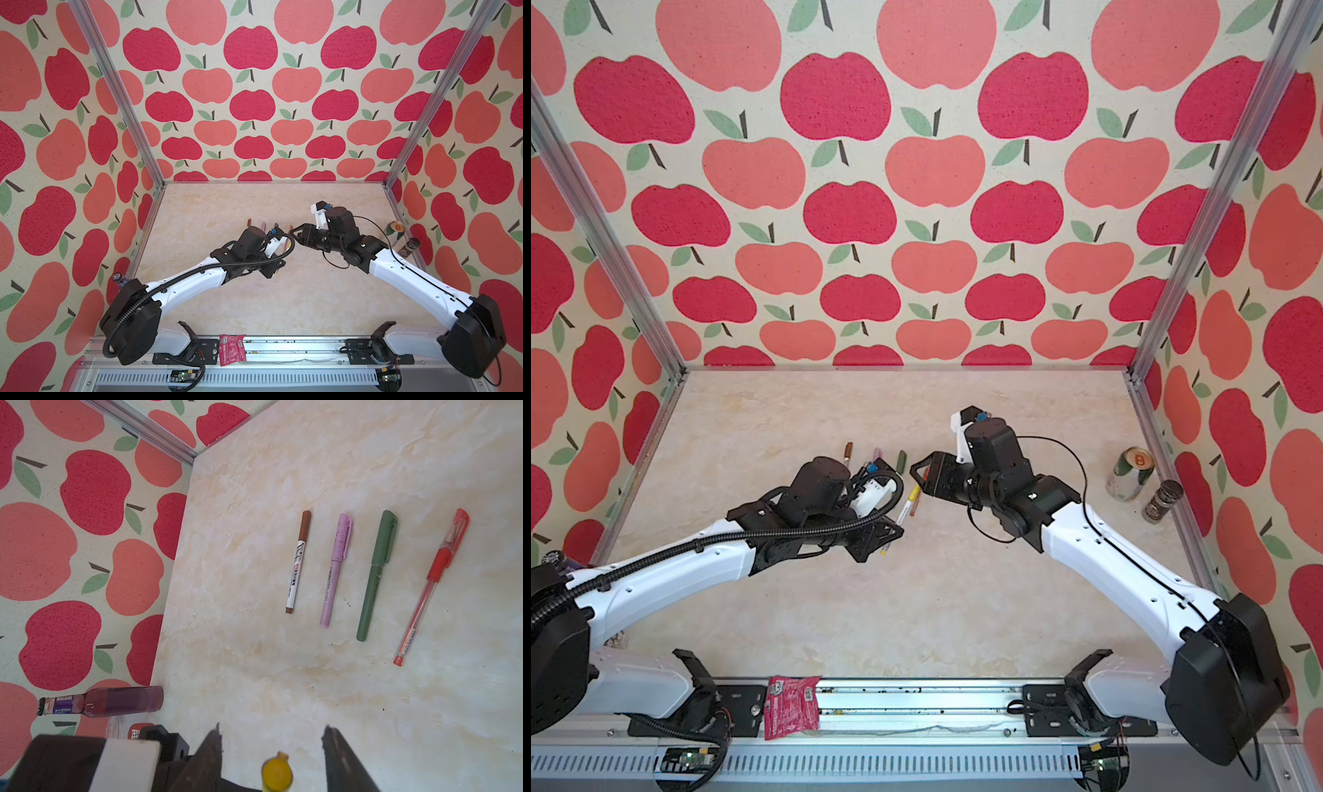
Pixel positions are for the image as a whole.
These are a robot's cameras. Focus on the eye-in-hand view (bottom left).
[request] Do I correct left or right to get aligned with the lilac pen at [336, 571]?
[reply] Right!
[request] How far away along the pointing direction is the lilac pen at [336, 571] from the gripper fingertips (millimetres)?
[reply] Roughly 235 millimetres ahead of the tips.
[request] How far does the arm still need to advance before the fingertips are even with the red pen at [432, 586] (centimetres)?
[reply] 16.1 centimetres in the pointing direction.
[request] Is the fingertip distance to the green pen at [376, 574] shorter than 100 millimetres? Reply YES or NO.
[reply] NO.
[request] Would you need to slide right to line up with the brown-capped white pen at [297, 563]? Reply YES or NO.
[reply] YES.
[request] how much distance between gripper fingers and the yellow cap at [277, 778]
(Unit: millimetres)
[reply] Looks like 11 millimetres.
